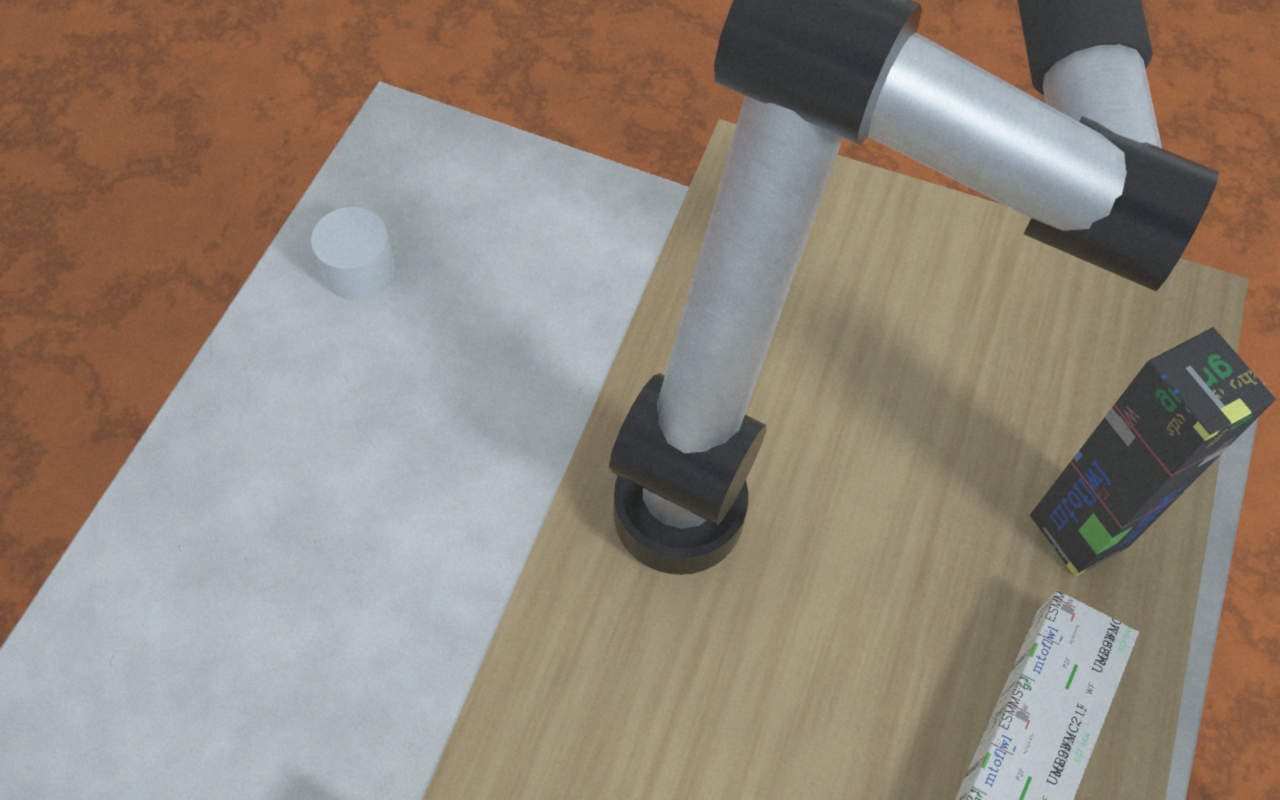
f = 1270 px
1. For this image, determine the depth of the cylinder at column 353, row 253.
0.80 m
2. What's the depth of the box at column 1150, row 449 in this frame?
0.63 m
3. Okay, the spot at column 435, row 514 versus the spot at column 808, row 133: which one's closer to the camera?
The spot at column 808, row 133
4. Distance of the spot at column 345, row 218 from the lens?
0.81 m
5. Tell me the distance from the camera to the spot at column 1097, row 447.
0.67 m
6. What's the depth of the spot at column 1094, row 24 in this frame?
0.58 m
